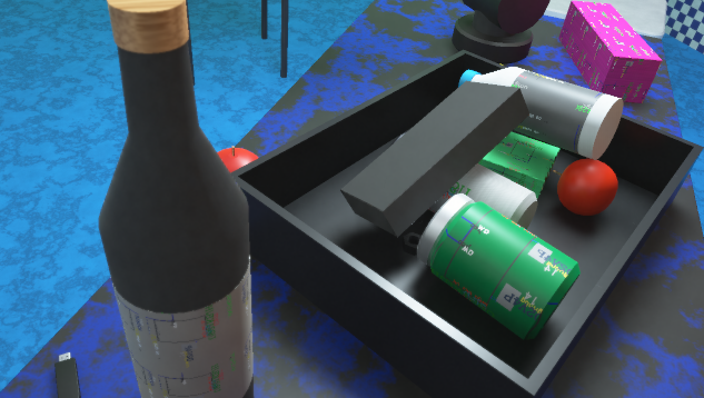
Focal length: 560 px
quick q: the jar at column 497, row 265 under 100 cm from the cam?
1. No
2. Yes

2.

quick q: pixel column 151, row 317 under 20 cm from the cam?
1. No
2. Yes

1.

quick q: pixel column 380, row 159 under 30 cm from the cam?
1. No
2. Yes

1.

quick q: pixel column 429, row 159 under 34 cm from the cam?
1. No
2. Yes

1.

